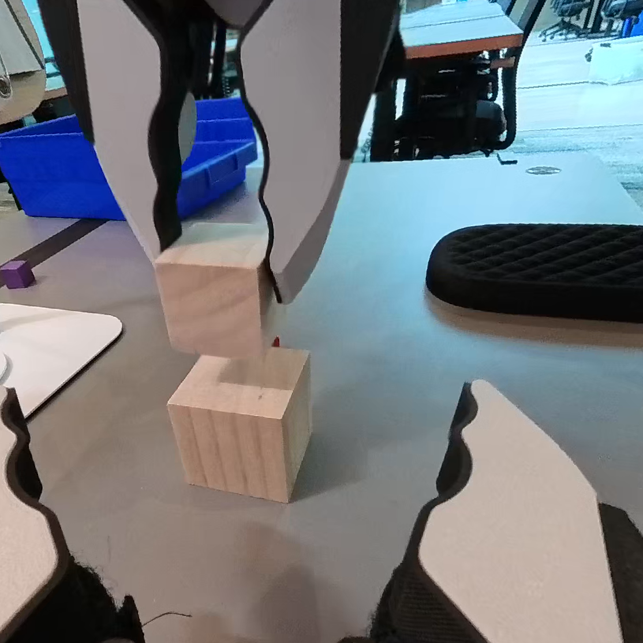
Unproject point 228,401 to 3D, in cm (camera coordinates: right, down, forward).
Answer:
(-3.9, 3.4, 18.4)

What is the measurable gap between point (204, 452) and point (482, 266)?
251 millimetres

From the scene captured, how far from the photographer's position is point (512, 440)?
0.102m

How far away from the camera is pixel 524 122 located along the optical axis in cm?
431.6

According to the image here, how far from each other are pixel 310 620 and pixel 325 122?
6.34 inches

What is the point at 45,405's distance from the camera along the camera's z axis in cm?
25.9

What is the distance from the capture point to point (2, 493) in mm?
71

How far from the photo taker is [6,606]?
5.2 centimetres

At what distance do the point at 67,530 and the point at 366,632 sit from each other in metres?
0.134

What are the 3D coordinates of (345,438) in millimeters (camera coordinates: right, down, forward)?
(10, 63, 238)

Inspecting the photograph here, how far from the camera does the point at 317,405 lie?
0.855ft

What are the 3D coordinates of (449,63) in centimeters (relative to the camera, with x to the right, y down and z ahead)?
(38.1, -80.0, 178.9)

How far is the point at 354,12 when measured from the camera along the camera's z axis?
13.0 centimetres

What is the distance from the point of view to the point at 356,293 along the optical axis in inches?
15.07

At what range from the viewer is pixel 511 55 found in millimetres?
1858
